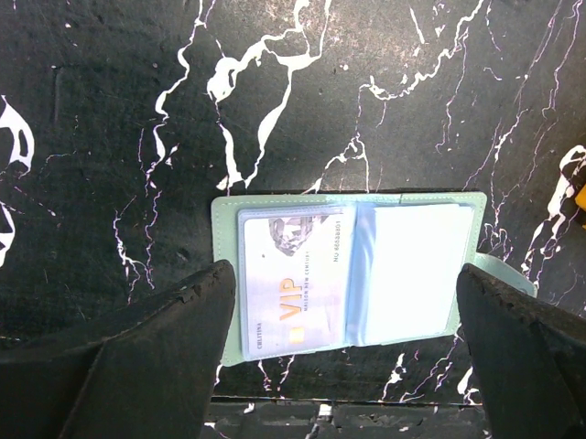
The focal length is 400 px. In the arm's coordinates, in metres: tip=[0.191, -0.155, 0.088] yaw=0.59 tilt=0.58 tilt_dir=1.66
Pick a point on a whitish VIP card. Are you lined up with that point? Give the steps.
Whitish VIP card: pixel (297, 241)
Spot straight below the gripper: (309, 213)
Gap right in the image ~ -0.007 m
Gap up in the image ~ -0.016 m
Image right, in the arm's axes = (cos(yaw), sin(yaw)) = (cos(0.59), sin(0.59)) = (0.831, 0.556)
Image up, in the arm's axes = (-sin(yaw), cos(yaw)) = (-0.556, 0.831)
Move = gap right * image right + gap up * image up = -0.007 * (0.831, 0.556) + (-0.016) * (-0.556, 0.831) = (0.003, -0.017) m
Goal = tip + move = (0.191, -0.155) + (0.003, -0.017) = (0.194, -0.172) m
Distance to move = sqrt(0.003**2 + (-0.017)**2) = 0.017 m
Lined up (within 0.02 m)? 0.017 < 0.02, so yes
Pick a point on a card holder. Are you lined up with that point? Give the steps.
Card holder: pixel (235, 209)
Spot straight below the gripper: (309, 213)
Gap right in the image ~ -0.036 m
Gap up in the image ~ 0.004 m
Image right, in the arm's axes = (cos(yaw), sin(yaw)) = (cos(0.59), sin(0.59)) = (0.831, 0.556)
Image up, in the arm's axes = (-sin(yaw), cos(yaw)) = (-0.556, 0.831)
Move = gap right * image right + gap up * image up = -0.036 * (0.831, 0.556) + 0.004 * (-0.556, 0.831) = (-0.032, -0.017) m
Goal = tip + move = (0.191, -0.155) + (-0.032, -0.017) = (0.159, -0.172) m
Distance to move = sqrt((-0.032)**2 + (-0.017)**2) = 0.036 m
Lined up (within 0.02 m)? 0.036 >= 0.02, so no
